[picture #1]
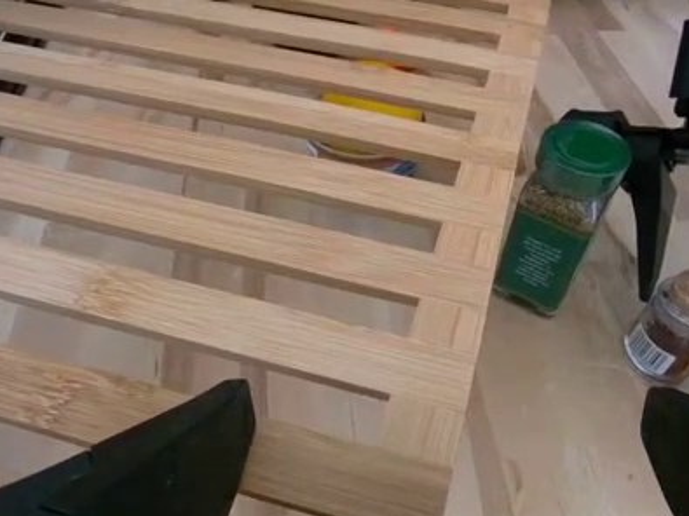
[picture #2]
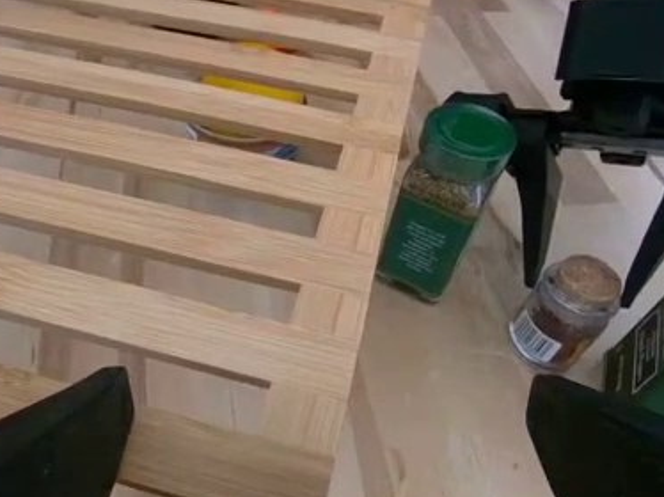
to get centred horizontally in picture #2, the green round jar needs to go left.
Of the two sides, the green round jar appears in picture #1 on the right.
